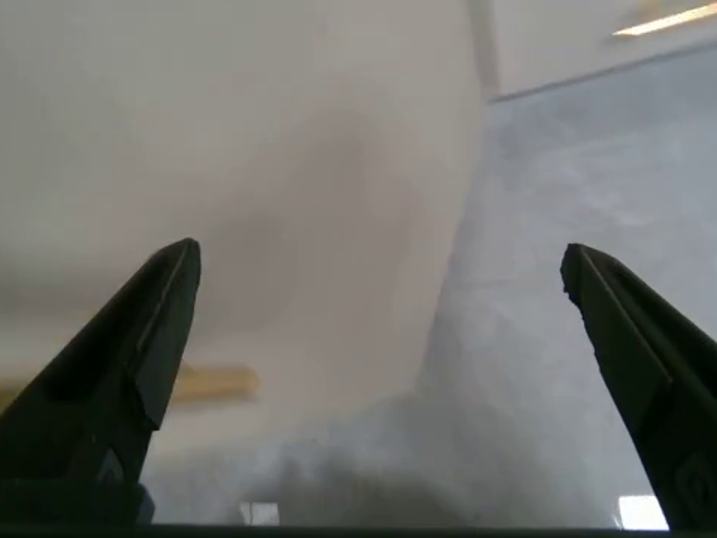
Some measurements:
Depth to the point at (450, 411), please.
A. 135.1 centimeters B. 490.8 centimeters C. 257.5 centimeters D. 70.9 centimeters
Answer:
D
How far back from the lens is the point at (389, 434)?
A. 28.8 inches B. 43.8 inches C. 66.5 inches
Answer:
A
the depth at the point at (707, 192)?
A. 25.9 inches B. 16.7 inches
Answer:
A
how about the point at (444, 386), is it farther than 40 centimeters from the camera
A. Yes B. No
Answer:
A
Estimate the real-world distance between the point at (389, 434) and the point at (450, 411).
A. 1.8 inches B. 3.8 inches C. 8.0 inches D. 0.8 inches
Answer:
B
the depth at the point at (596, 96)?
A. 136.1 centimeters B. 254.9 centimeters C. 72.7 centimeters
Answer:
C
